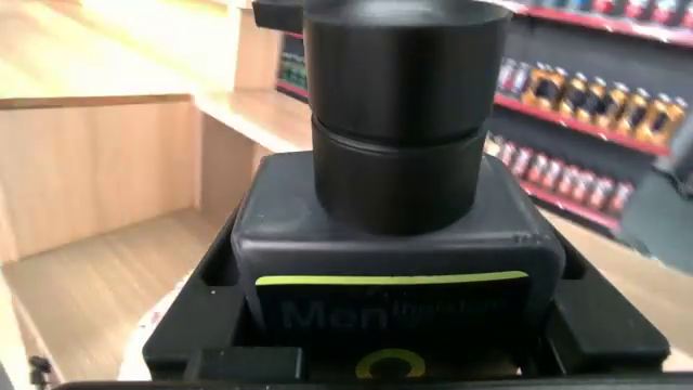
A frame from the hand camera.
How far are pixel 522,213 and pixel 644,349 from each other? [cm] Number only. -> 3.3
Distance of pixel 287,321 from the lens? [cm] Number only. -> 7.5
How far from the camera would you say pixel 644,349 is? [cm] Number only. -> 6.6
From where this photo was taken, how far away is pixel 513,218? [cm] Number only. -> 7.2
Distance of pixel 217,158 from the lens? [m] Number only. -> 0.786
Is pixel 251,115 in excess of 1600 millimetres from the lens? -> No.
